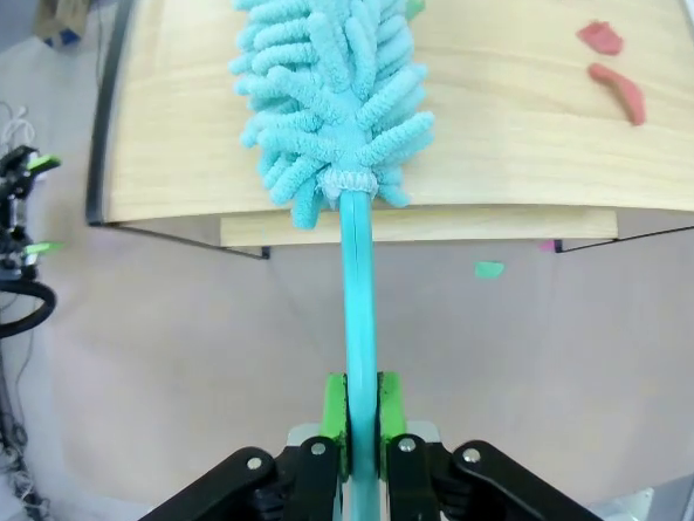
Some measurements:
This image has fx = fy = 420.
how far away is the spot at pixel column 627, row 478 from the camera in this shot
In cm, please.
I'd estimate 51.1 centimeters.

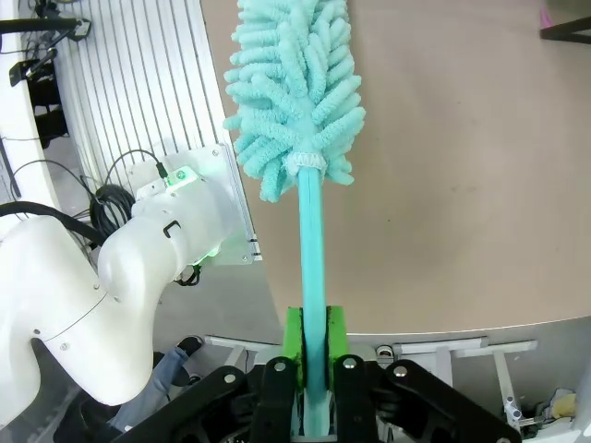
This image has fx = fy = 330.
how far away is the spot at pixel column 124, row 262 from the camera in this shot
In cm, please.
I'd estimate 40.4 centimeters.

